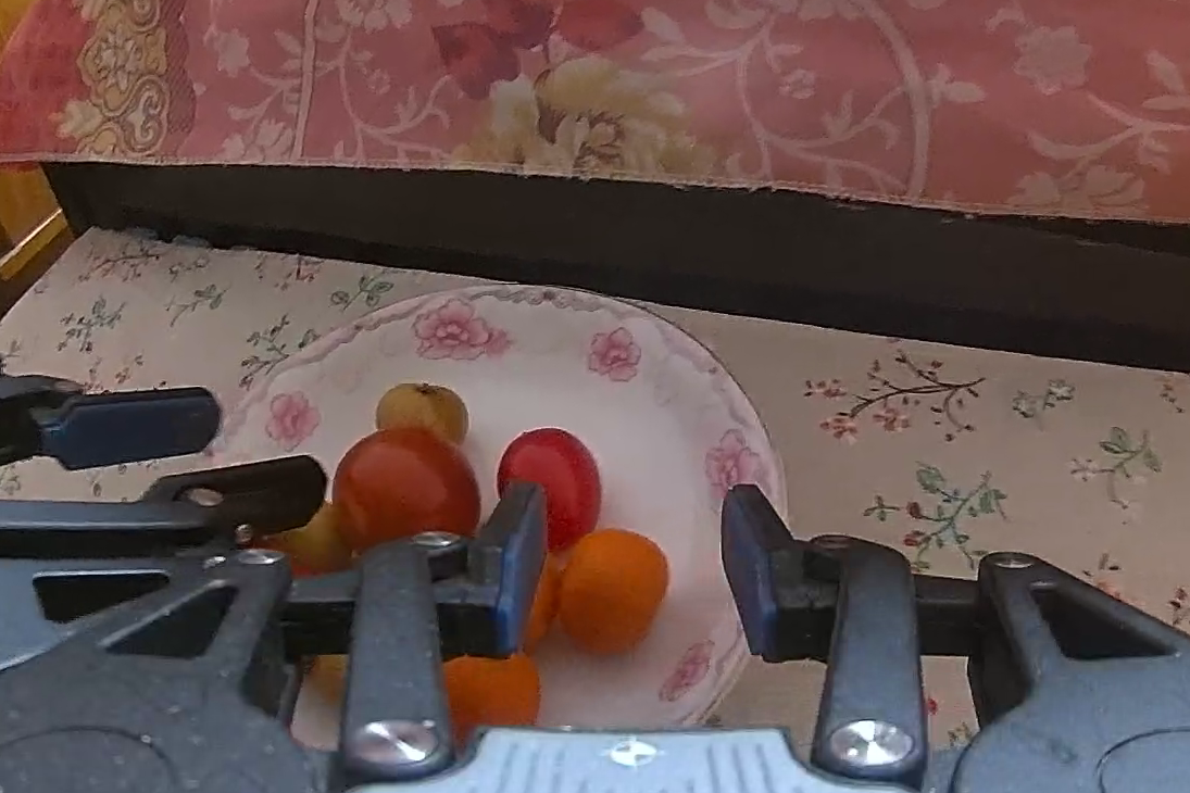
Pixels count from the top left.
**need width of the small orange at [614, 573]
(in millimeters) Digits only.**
25

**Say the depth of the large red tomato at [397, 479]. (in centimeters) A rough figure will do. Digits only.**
21

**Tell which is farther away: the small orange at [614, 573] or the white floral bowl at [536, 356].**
white floral bowl

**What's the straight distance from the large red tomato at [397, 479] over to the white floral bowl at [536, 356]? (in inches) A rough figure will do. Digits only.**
3

